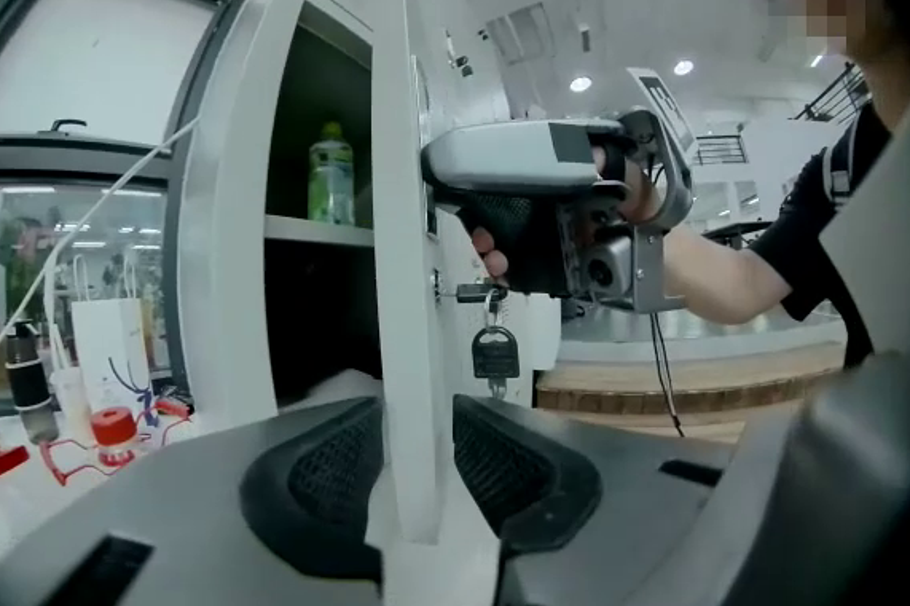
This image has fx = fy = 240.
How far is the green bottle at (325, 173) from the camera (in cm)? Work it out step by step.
Physical size ≈ 6.6 cm
Edges: (309, 173), (353, 173)
Size in pixels = 353 - 309 = 44 px
Depth = focal length × physical size / size in pixels = 240 × 6.6 / 44 = 36.0 cm
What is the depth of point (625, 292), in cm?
11.1
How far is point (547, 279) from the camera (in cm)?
14.6
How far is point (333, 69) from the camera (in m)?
0.236
